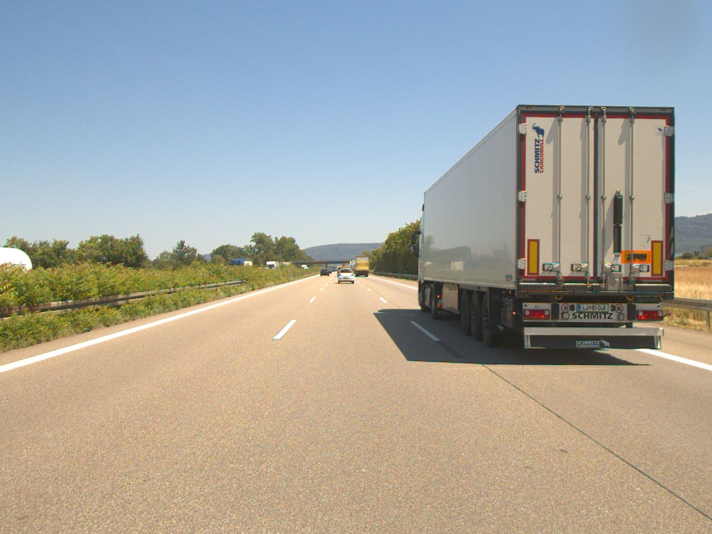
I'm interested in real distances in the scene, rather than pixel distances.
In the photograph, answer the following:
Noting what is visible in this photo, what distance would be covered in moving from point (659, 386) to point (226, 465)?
643cm

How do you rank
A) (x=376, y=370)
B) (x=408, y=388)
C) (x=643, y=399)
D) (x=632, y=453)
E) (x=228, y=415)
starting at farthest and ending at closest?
(x=376, y=370) > (x=408, y=388) > (x=643, y=399) > (x=228, y=415) > (x=632, y=453)

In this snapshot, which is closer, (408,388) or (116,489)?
(116,489)

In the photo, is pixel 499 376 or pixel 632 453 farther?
pixel 499 376

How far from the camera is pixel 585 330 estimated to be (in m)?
12.7

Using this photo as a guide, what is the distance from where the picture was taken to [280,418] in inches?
299

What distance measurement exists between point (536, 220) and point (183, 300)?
19691 mm

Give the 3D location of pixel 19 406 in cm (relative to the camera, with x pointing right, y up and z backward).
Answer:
(-370, -146, -819)

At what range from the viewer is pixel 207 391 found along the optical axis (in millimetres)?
9175

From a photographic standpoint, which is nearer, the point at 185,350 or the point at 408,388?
the point at 408,388

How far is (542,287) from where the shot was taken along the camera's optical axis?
10870mm

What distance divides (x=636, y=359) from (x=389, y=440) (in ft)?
25.4

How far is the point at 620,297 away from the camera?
1161 cm

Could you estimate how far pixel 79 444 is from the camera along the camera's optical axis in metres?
6.45

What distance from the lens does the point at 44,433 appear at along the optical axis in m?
6.97

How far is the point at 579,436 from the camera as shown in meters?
6.90

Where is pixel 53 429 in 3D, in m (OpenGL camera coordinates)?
(-2.89, -1.47, -7.11)

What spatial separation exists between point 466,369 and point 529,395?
2.25 meters

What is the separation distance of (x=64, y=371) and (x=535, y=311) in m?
7.04

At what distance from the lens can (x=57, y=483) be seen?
5291 millimetres

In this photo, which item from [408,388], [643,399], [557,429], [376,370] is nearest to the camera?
[557,429]

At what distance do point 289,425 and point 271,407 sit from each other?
95 cm

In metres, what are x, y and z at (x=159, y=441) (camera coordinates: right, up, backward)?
(-1.76, -1.48, -6.63)
